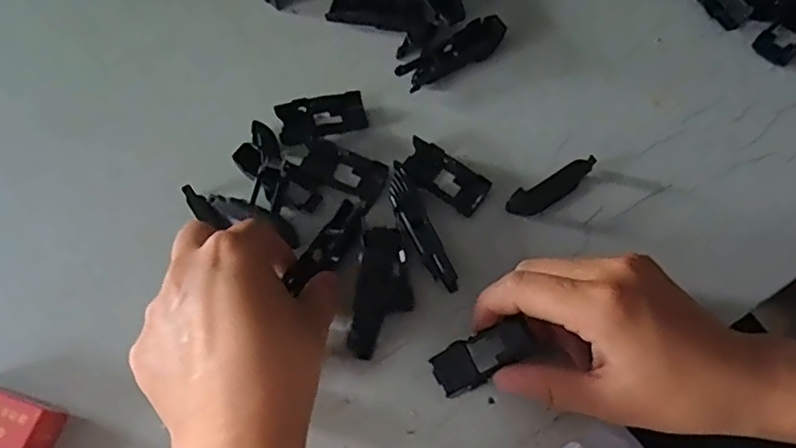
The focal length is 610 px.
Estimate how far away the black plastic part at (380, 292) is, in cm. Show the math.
Endpoints: (390, 228), (368, 360)
Real span ≈ 7.2 cm
Apparent span = √((390 - 368)² + (360 - 228)²) = 134 px
Distance from the camera = focal length × real span / apparent span = 610 × 7.2 / 134 = 32.8 cm
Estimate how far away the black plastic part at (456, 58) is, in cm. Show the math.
Endpoints: (411, 83), (505, 25)
Real span ≈ 7.0 cm
Apparent span = √((505 - 411)² + (83 - 25)²) = 110 px
Distance from the camera = focal length × real span / apparent span = 610 × 7.0 / 110 = 38.8 cm
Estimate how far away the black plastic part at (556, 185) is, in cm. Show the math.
Endpoints: (505, 207), (596, 162)
Real span ≈ 5.7 cm
Apparent span = √((596 - 505)² + (207 - 162)²) = 102 px
Distance from the camera = focal length × real span / apparent span = 610 × 5.7 / 102 = 34.1 cm
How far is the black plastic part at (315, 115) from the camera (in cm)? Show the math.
Endpoints: (279, 135), (366, 114)
Real span ≈ 5.4 cm
Apparent span = √((366 - 279)² + (135 - 114)²) = 89 px
Distance from the camera = focal length × real span / apparent span = 610 × 5.4 / 89 = 37.0 cm
